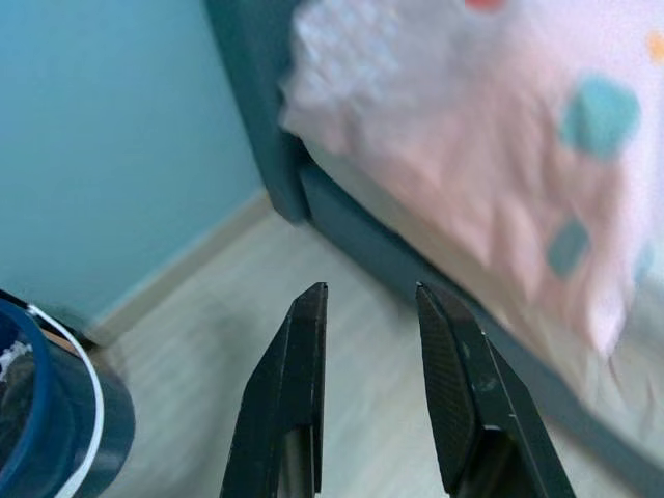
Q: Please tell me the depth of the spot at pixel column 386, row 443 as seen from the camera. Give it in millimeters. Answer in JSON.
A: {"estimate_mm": 670}
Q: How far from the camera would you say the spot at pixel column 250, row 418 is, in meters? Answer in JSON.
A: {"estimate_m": 0.069}
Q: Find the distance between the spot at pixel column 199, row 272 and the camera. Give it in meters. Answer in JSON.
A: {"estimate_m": 0.849}
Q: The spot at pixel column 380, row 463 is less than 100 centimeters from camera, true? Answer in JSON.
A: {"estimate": true}
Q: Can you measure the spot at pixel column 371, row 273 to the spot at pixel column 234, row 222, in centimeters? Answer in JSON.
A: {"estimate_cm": 29.2}
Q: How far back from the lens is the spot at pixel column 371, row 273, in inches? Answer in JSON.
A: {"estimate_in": 33.0}
